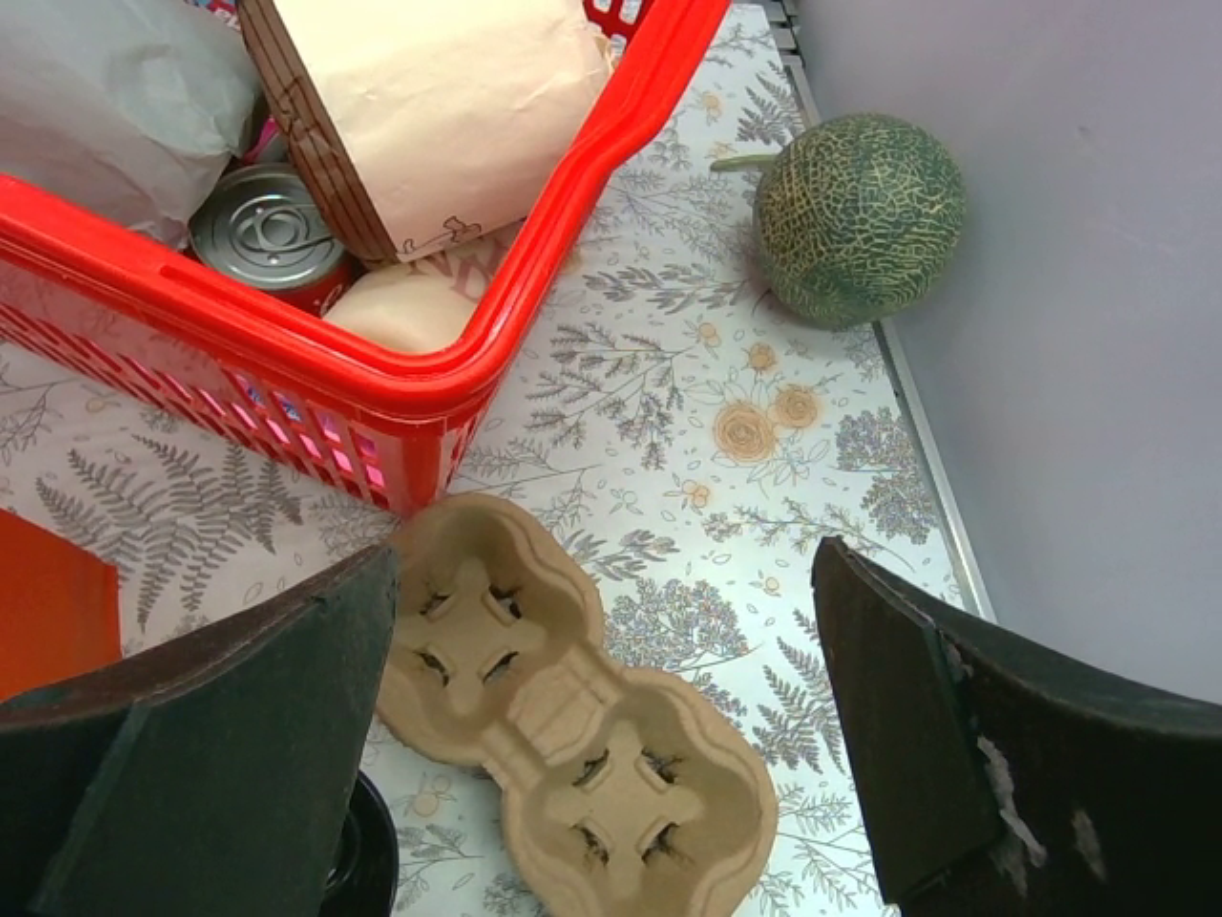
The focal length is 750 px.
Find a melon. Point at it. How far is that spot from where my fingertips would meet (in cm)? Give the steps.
Where the fingertips would meet: pixel (604, 563), depth ≈ 14.9 cm
Melon: pixel (860, 201), depth ≈ 39.4 cm
Ahead = object depth - fingertip depth = 39.4 - 14.9 = 24.5 cm
Right of the fingertips ≈ 13.3 cm
Down from the fingertips ≈ -15.9 cm
Total distance = √(ahead² + right² + down²) = √(24.5² + 13.3² + (-15.9)²) = 32.1 cm
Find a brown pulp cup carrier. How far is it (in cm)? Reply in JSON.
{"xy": [638, 807], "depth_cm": 34.8}
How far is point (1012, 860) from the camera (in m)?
0.08
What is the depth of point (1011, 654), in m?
0.09
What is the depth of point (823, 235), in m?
0.41
